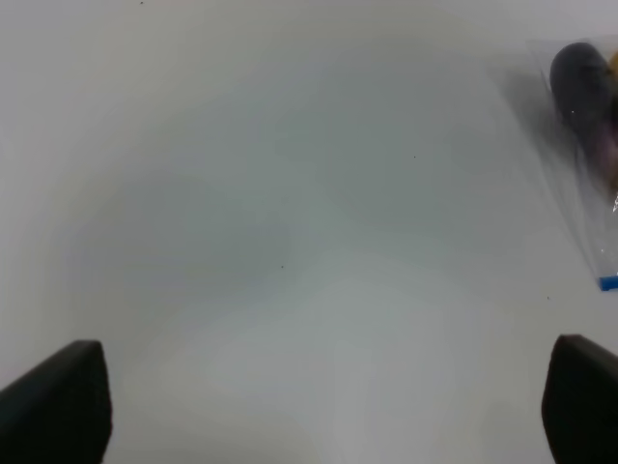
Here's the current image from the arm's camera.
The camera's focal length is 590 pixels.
> From the camera's point of view, how much farther is the point at (194, 57) than the point at (207, 380)?
5.2 inches.
> Estimate the distance between the camera and the point at (295, 137).
16.5 inches.
> hey which is further back, the point at (342, 387) or the point at (135, 159)
The point at (135, 159).
> How much is the distance from the point at (207, 380) to the point at (135, 159)?
6.5 inches.
> how far away is the point at (511, 20) from the camera in this shot
19.7 inches.
> Estimate the camera's range to the point at (257, 270).
14.4 inches.
> Measure the straight-line distance from the point at (511, 20) to the point at (295, 137).
8.9 inches.
